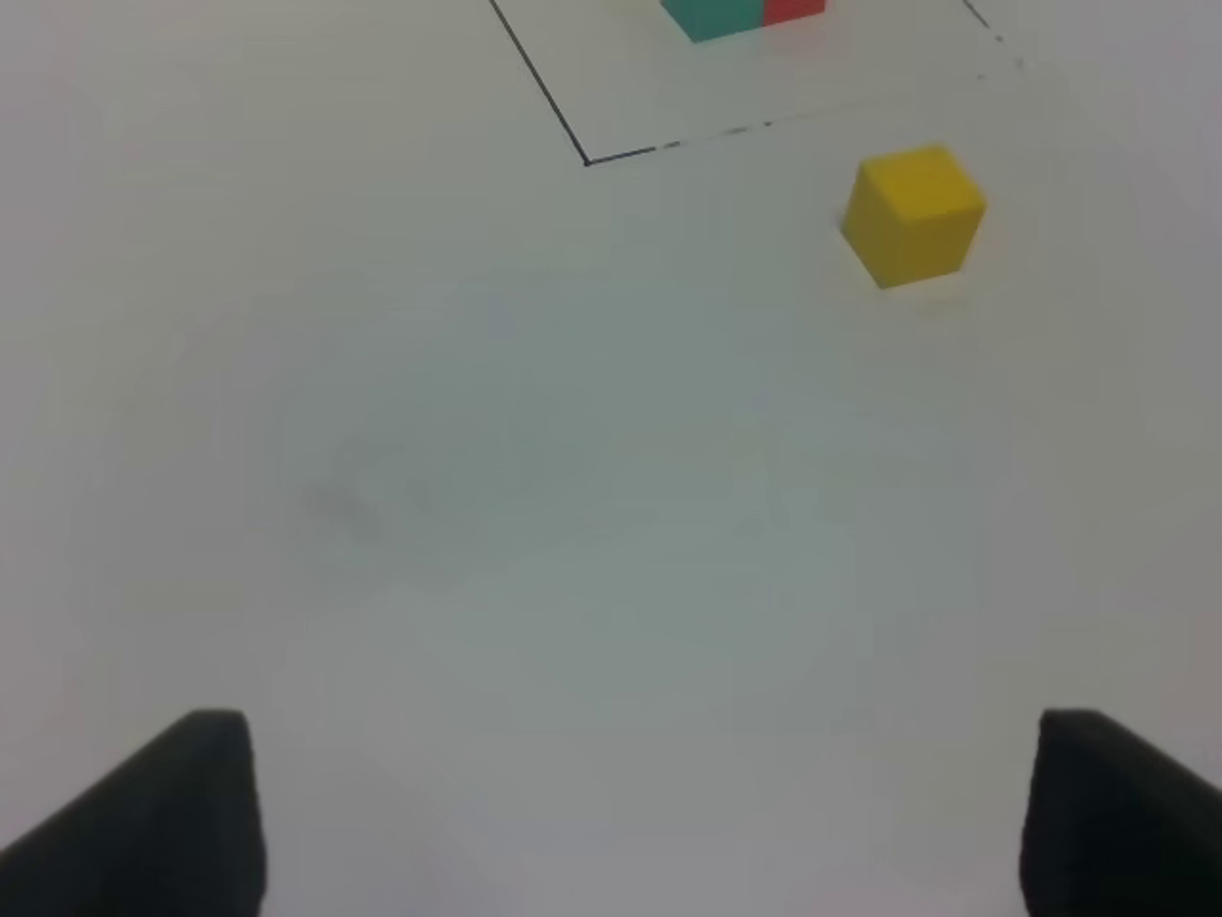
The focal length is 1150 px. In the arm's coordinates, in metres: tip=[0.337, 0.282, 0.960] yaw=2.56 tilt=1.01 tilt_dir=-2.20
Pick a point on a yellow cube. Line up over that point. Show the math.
Yellow cube: pixel (913, 214)
Where the gripper would land: below the picture
Offset right in the picture ≈ 0.133 m
Offset up in the picture ≈ 0.305 m
Picture right, in the arm's axes = (cos(yaw), sin(yaw)) = (cos(2.56), sin(2.56)) = (-0.836, 0.549)
Picture up, in the arm's axes = (-sin(yaw), cos(yaw)) = (-0.549, -0.836)
Move = offset right × picture right + offset up × picture up = 0.133 × (-0.836, 0.549) + 0.305 × (-0.549, -0.836) = (-0.279, -0.182) m
Target = tip + move = (0.337, 0.282) + (-0.279, -0.182) = (0.058, 0.100) m
Distance to move = √((-0.279)² + (-0.182)²) = 0.333 m
Lined up already (within 0.02 m)? 0.333 ≥ 0.02, so no
